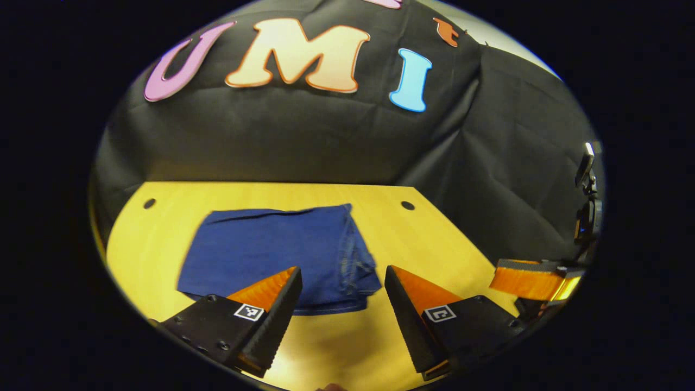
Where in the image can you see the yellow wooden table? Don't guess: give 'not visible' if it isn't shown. (435, 244)
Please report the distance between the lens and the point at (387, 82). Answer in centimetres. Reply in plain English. Seen from the camera, the point at (387, 82) lies at a depth of 40.3 centimetres.
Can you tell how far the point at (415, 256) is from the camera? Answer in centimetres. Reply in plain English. The point at (415, 256) appears at a camera distance of 37.2 centimetres.
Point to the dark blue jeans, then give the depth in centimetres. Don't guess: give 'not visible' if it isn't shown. (277, 252), 30.5 centimetres
